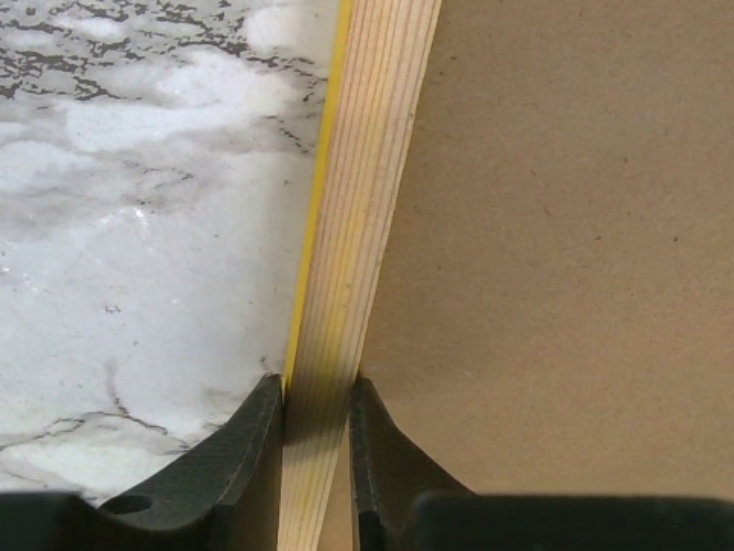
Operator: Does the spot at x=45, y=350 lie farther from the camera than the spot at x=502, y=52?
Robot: yes
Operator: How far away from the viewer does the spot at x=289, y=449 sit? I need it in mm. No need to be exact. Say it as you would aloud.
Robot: one hundred forty-five millimetres
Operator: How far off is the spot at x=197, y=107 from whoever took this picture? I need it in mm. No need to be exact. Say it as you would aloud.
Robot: one hundred twenty-three millimetres
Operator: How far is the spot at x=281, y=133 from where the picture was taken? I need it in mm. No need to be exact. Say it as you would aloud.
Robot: one hundred twenty-eight millimetres
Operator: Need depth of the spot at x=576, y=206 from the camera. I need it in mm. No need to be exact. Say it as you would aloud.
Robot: one hundred thirty-two millimetres
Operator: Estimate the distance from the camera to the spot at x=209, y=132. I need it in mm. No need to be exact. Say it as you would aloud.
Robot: one hundred twenty-six millimetres
